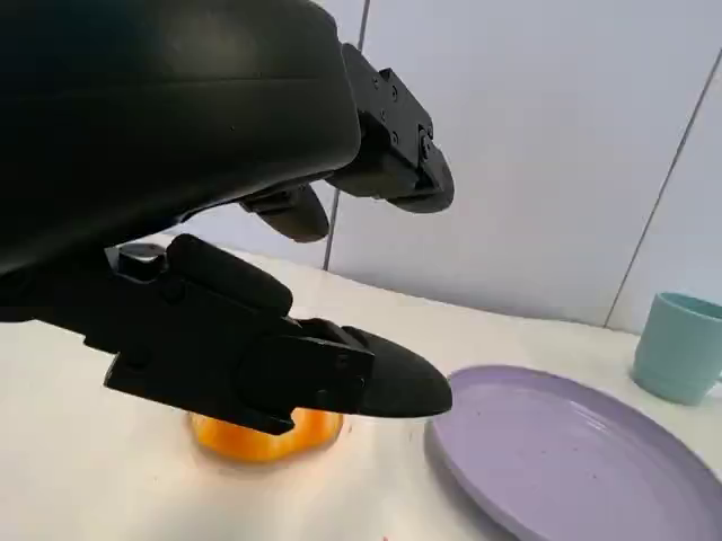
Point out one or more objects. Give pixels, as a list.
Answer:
- roll (263,438)

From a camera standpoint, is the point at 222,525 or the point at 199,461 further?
the point at 199,461

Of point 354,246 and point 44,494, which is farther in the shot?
point 354,246

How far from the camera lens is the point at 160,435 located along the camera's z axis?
0.295 metres

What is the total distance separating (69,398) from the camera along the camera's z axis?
12.30 inches

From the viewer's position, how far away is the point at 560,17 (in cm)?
49.9

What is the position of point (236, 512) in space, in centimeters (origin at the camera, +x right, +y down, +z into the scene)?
(-7.4, 13.7, 25.0)

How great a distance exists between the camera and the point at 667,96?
20.21 inches

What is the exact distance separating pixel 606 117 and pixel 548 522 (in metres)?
0.465

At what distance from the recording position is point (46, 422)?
0.941 ft

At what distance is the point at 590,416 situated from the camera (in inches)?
14.95

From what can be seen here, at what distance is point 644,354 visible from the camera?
48.8 centimetres

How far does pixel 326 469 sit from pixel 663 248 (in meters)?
0.541

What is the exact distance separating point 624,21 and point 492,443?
18.93 inches

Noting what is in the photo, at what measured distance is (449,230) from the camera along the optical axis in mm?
621

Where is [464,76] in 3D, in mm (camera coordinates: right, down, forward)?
(119, -241, 540)

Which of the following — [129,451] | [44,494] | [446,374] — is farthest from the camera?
[446,374]

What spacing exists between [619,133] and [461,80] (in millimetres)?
203
